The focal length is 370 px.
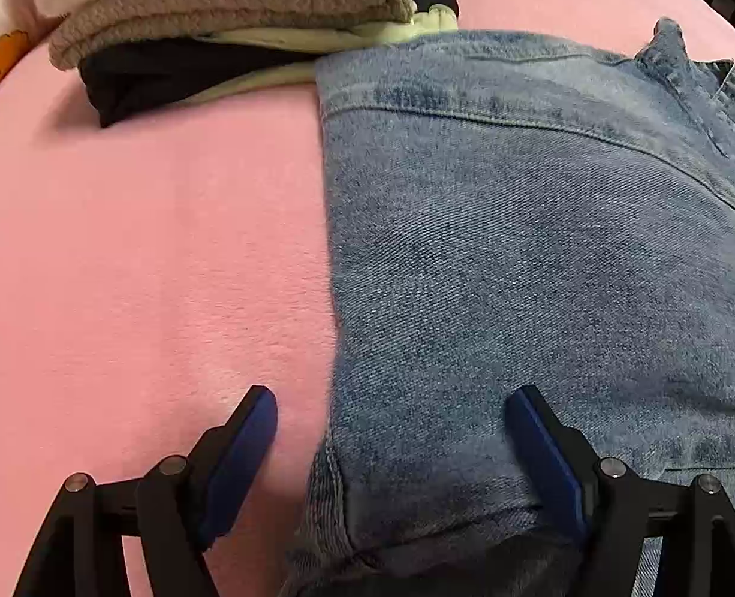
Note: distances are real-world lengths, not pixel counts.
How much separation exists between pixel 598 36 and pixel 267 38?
252mm

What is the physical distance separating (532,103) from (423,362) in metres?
0.126

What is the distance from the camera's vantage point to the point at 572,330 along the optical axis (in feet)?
0.342

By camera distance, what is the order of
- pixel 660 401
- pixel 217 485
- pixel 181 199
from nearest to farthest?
pixel 217 485, pixel 660 401, pixel 181 199

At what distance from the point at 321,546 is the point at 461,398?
6.0cm

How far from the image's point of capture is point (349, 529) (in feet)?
0.290

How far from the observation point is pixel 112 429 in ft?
0.323

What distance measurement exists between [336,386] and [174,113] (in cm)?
16.9

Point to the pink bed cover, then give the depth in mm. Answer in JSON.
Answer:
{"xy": [121, 261], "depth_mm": 125}

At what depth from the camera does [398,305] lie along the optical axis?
112mm

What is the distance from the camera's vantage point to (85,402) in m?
0.100

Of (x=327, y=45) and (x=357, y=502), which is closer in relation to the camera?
(x=357, y=502)

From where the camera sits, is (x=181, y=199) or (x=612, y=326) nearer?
(x=612, y=326)

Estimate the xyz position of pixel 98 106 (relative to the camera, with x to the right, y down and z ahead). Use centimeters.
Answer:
(-17.3, -12.0, 16.3)

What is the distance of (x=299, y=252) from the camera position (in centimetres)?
12.5

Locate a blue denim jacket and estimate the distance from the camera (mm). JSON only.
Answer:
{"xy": [540, 261], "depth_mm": 114}

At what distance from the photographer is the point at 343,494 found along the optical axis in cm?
9.4

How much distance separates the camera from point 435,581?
80mm

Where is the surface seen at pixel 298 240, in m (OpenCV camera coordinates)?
(-0.024, -0.020, 0.127)
